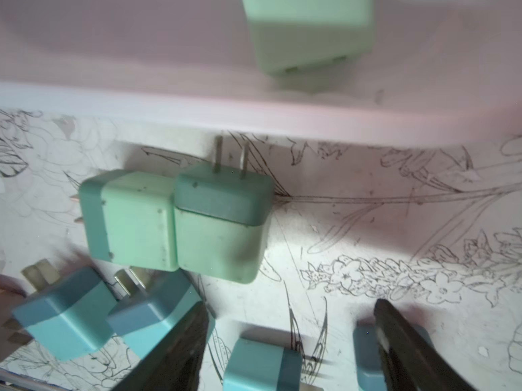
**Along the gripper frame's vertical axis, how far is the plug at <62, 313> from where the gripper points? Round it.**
Down 3 cm.

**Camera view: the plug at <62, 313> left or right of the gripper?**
Left.

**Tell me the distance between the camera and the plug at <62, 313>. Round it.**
Approximately 13 cm.

